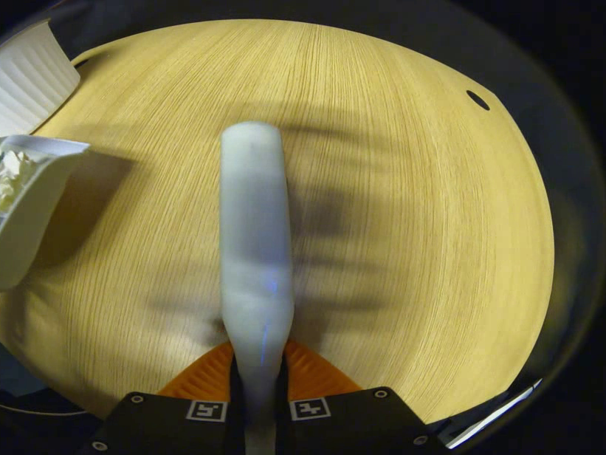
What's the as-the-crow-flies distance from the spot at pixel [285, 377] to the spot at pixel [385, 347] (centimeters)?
They're about 9.8 cm apart.

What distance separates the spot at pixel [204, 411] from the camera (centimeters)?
The spot at pixel [204, 411] sits about 5.4 cm away.

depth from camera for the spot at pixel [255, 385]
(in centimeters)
About 8.9 cm from the camera.

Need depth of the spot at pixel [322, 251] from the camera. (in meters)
Maybe 0.157 m.

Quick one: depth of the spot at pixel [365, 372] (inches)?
Close to 5.8 in.

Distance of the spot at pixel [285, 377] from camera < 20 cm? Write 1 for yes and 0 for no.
1

